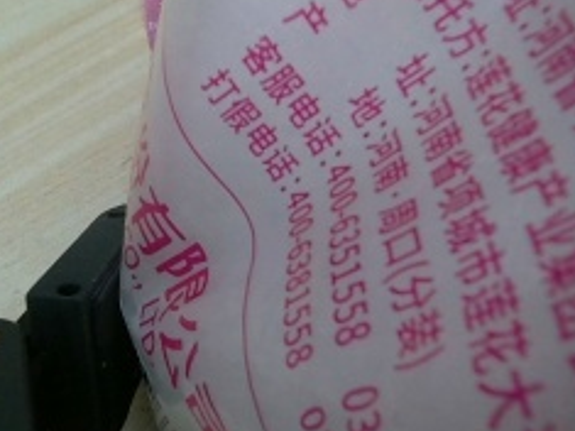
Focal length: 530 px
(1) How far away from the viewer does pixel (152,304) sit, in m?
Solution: 0.075
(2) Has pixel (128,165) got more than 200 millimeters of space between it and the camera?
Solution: no
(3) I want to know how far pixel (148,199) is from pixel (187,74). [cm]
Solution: 1.8
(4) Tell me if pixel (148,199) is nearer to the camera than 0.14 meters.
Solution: yes
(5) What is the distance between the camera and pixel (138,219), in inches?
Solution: 2.9
